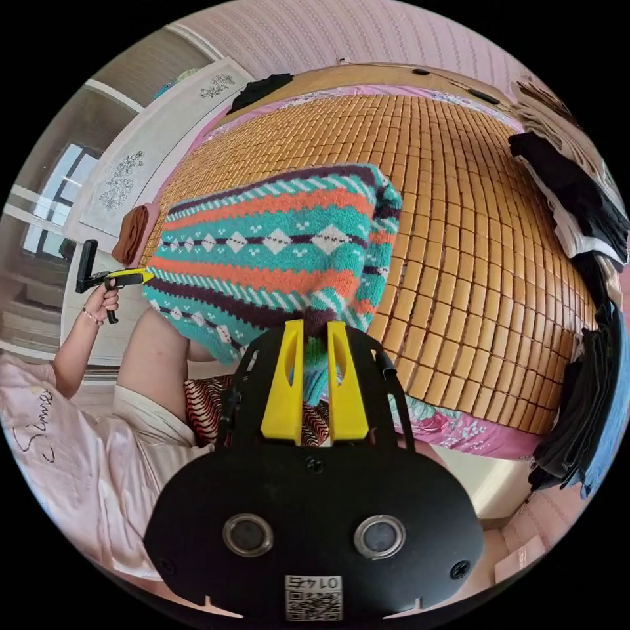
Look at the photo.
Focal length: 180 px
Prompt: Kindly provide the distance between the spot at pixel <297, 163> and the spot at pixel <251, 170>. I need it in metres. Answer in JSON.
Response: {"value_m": 0.156}

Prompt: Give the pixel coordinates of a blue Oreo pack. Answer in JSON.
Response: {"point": null}

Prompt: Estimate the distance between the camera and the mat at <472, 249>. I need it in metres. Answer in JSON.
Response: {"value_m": 0.200}

